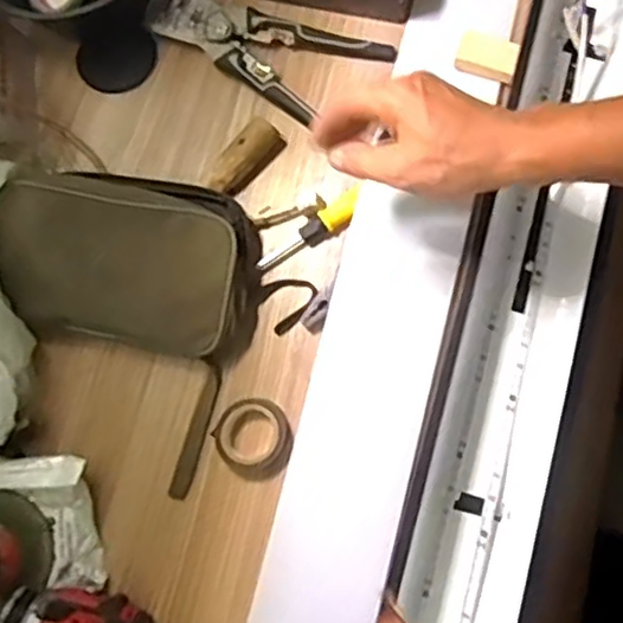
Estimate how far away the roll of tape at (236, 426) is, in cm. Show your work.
Edges: (252, 397), (252, 481)
Physical span ≈ 6.6 cm
Span in the image = 481 - 397 = 84 px
Focal length ≈ 740 px
Distance = focal length × physical span / span in the image = 740 × 6.6 / 84 = 58.1 cm
